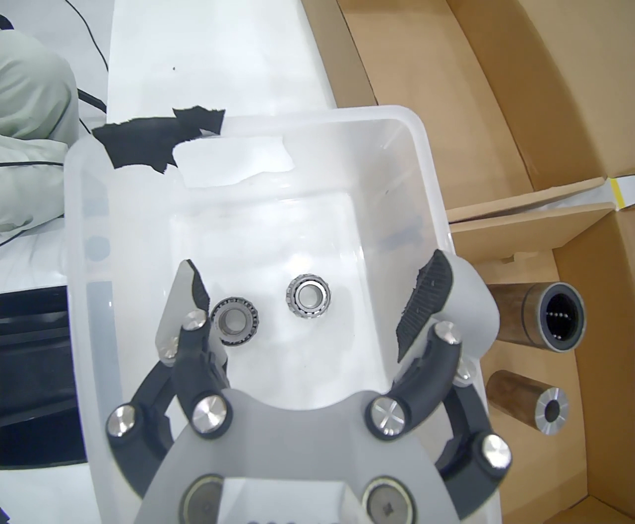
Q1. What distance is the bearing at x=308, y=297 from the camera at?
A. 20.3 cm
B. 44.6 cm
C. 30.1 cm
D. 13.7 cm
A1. A

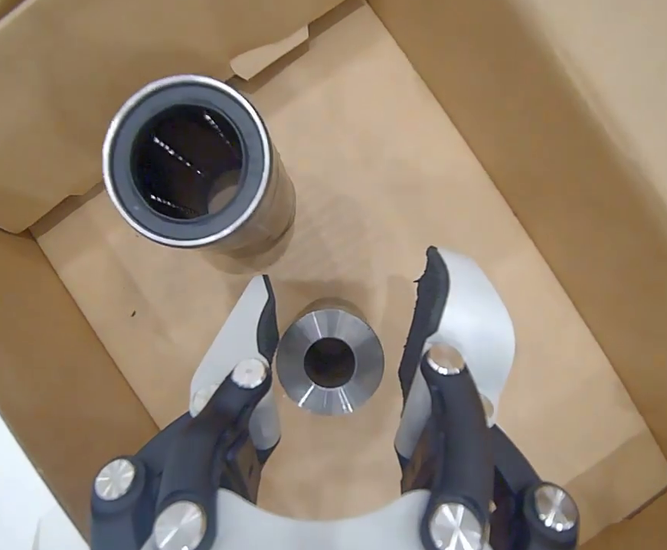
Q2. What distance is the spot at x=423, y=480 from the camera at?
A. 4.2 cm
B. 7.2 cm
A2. B

